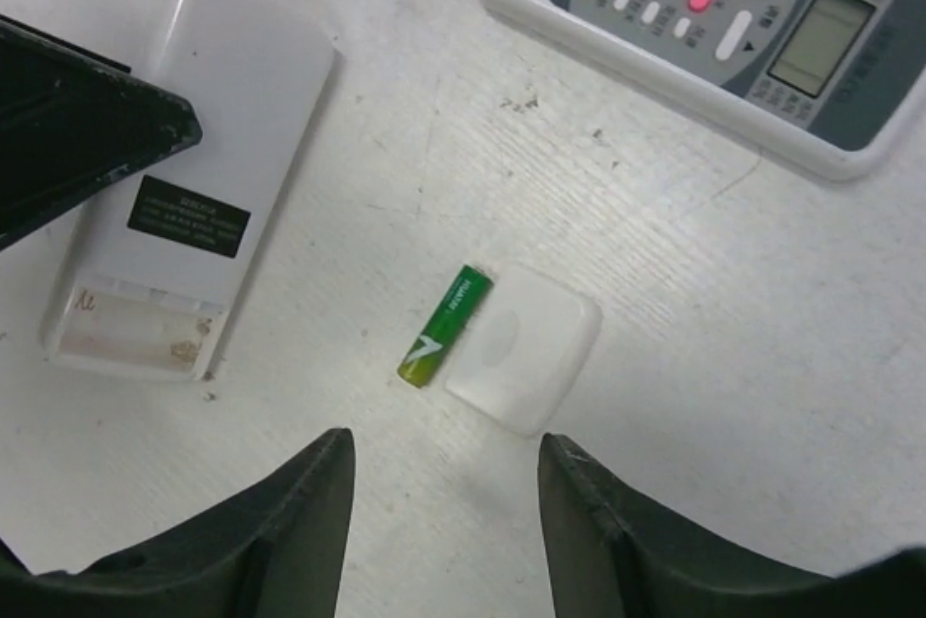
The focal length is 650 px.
sideways alignment to the green battery:
right 0.8 centimetres
the green battery approach depth from the fingertips:
7.2 centimetres
